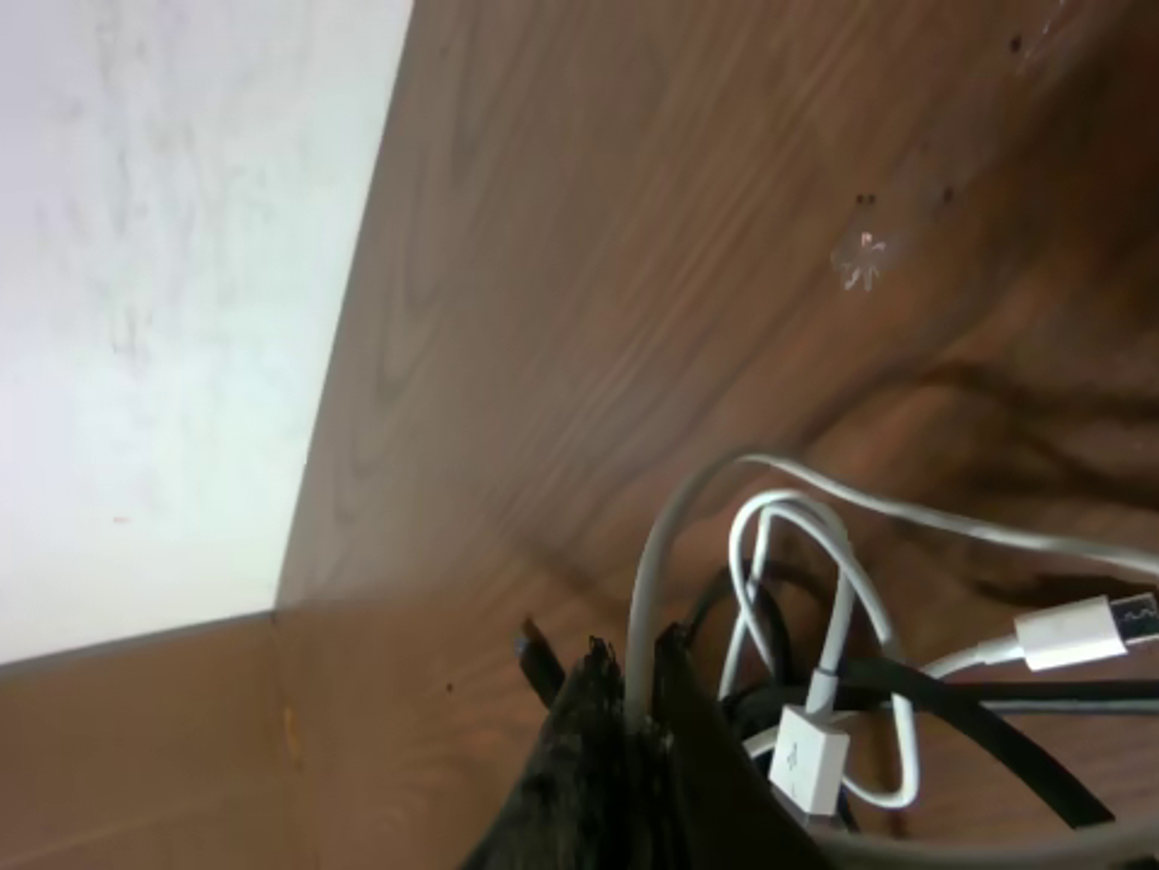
the small white plug at (812, 745) width estimate ... 16 mm.
